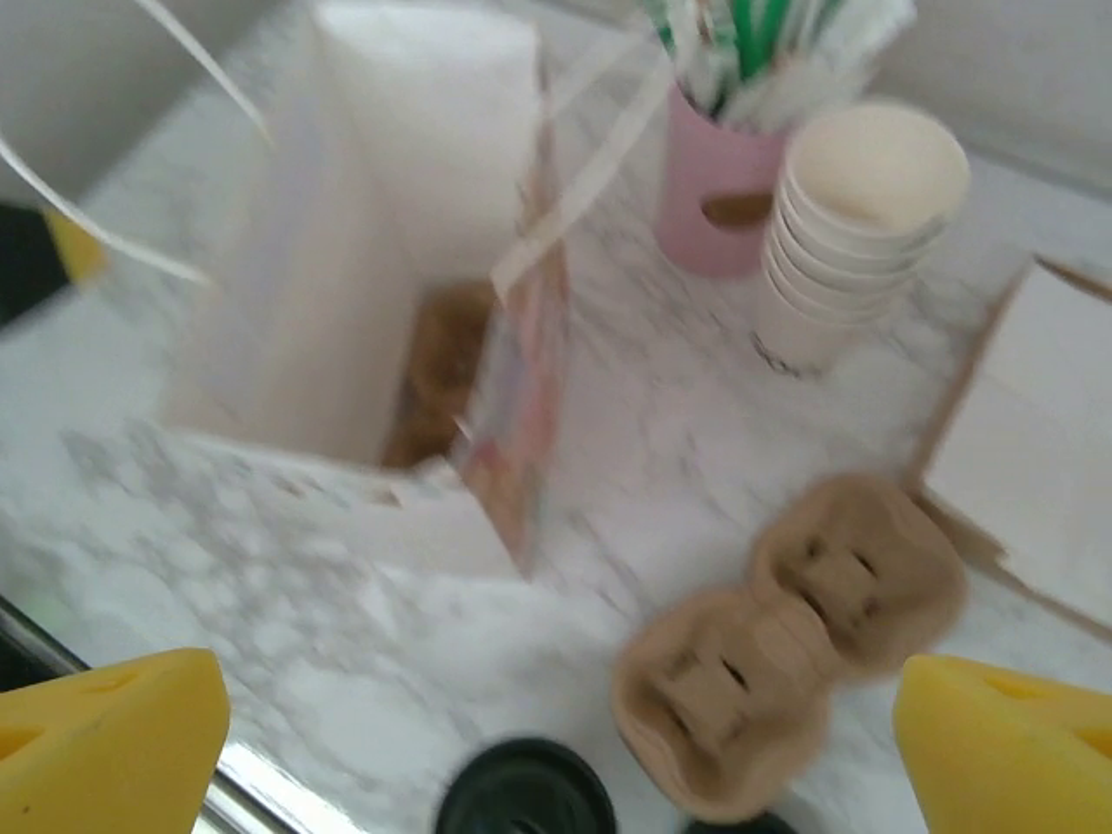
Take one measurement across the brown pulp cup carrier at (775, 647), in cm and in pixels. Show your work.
Actual size ≈ 21.5 cm
Edge pixels: (648, 774), (916, 509)
Size in the image = √((916 − 648)² + (774 − 509)²) = 377 px
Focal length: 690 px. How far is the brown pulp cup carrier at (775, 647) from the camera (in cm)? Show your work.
Distance = focal length × actual size ÷ size in the image = 690 × 21.5 ÷ 377 = 39.4 cm
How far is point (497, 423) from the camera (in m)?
0.273
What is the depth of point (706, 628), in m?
0.393
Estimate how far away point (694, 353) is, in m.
0.528
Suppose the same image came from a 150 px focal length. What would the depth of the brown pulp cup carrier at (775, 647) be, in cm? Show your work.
Distance = focal length × actual size ÷ size in the image = 150 × 21.5 ÷ 377 = 8.6 cm
